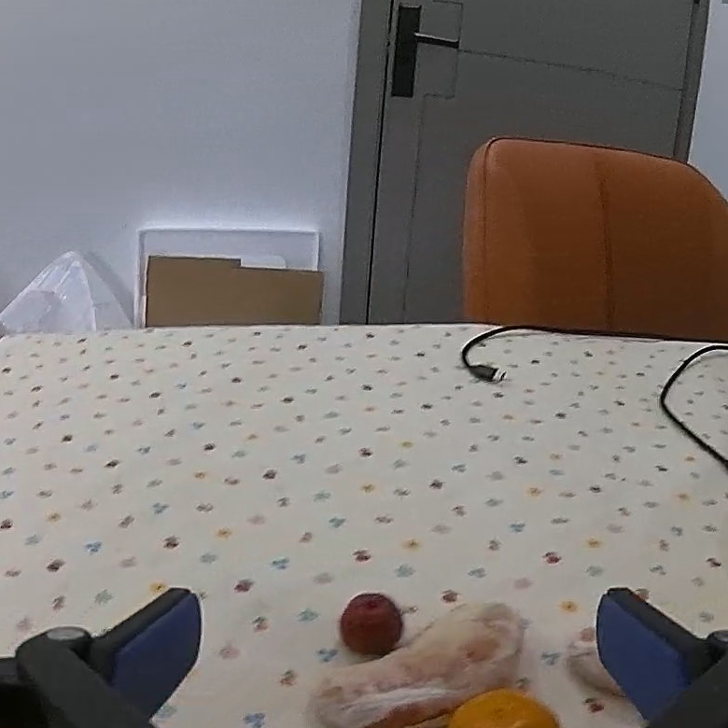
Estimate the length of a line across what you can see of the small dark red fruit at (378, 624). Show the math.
Physical size ≈ 2.4 cm
Endpoints: (340, 624), (402, 624)
Size in pixels = 402 - 340 = 62 px
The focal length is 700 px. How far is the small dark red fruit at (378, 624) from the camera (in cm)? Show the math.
Depth = focal length · physical size / size in pixels = 700 · 2.4 / 62 = 27.1 cm
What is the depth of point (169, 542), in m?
0.307
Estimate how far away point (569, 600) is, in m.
0.294
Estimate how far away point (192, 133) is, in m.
1.501
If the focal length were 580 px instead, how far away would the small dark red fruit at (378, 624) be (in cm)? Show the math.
Depth = focal length · physical size / size in pixels = 580 · 2.4 / 62 = 22.5 cm
